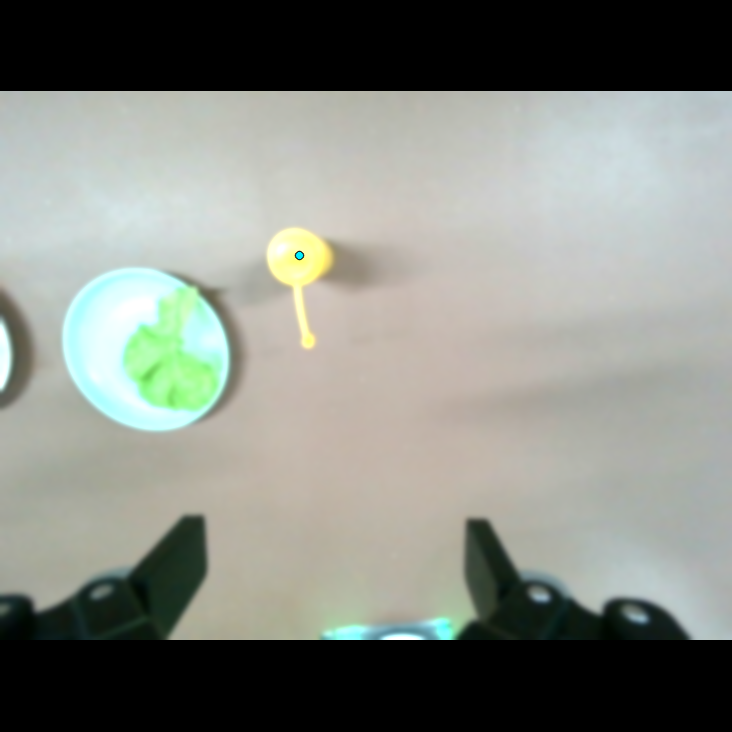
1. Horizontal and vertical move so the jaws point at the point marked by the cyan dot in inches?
1.8 to the left, 5.1 up
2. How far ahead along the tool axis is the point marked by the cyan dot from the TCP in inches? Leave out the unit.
9.2
